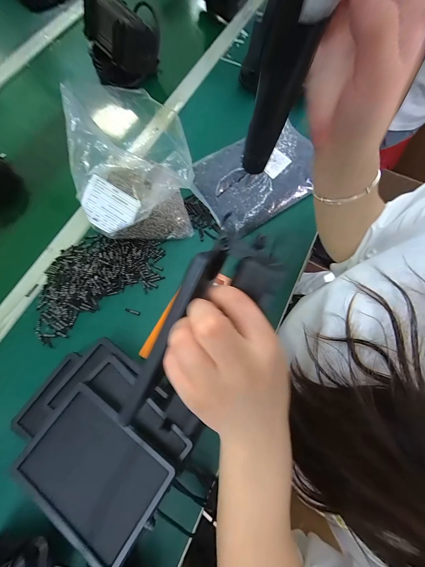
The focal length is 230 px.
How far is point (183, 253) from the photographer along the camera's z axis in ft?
1.408

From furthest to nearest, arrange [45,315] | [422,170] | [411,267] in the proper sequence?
[422,170] > [45,315] > [411,267]

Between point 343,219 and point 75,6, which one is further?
point 75,6

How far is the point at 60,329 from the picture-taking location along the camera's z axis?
1.249 feet

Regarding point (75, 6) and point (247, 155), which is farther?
point (75, 6)

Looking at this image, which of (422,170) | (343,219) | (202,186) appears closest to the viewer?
(343,219)

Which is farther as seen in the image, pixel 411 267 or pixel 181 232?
pixel 181 232

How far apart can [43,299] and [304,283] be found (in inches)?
20.66

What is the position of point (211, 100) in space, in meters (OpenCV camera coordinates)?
(-0.002, -0.458, 0.580)

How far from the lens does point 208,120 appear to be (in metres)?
0.612

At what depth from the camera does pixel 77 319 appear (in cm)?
38.6

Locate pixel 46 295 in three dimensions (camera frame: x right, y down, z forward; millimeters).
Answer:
(-285, 21, 398)

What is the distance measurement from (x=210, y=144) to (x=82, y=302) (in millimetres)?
554

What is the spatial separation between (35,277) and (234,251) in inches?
14.13

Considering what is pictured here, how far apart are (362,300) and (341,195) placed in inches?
4.37

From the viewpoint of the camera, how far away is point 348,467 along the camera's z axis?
166 millimetres

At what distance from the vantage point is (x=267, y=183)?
1.429 ft

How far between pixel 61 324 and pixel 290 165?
499mm

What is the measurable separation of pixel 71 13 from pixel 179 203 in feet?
2.645

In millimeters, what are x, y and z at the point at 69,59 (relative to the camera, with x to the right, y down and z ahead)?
(-403, -634, 654)

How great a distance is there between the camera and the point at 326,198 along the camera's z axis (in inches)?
10.15

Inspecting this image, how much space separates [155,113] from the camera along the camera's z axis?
37.0cm

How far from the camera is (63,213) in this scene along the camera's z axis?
575 millimetres
